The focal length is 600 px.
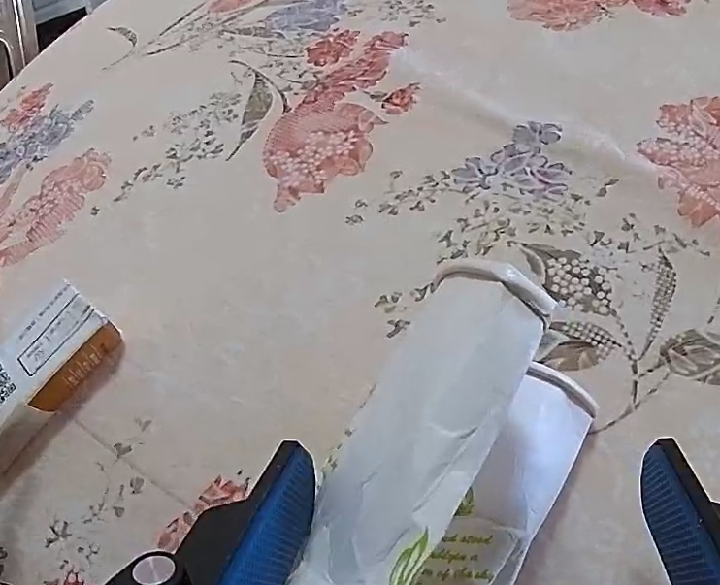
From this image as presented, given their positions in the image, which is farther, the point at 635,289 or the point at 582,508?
the point at 635,289

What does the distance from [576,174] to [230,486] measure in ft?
0.542

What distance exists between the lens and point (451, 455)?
102 millimetres

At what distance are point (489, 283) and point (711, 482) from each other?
0.085 metres

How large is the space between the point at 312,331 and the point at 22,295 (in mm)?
138

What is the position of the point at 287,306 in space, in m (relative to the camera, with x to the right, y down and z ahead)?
(-0.024, 0.004, 0.197)

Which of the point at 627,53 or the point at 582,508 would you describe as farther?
the point at 627,53

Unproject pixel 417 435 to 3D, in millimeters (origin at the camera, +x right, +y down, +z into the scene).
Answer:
(10, 26, 106)

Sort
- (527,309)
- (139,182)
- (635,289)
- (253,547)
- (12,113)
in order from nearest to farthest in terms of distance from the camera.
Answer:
(253,547), (527,309), (635,289), (139,182), (12,113)

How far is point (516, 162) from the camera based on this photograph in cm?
22.4

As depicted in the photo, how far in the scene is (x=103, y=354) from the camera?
19.3cm

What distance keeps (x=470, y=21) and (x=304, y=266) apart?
0.640 ft

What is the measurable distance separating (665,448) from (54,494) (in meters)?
0.173

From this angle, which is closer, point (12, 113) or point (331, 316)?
point (331, 316)

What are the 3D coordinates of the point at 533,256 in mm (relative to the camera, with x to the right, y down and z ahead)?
(57, -12, 192)

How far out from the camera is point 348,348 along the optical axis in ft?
0.595

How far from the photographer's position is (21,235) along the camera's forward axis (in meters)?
0.256

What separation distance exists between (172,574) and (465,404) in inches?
2.32

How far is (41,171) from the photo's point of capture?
29.0 cm

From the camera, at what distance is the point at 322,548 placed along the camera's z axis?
0.104 metres

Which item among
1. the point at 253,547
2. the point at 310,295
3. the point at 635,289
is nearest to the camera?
the point at 253,547

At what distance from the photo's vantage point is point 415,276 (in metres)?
0.195

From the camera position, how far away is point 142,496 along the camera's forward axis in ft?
0.527
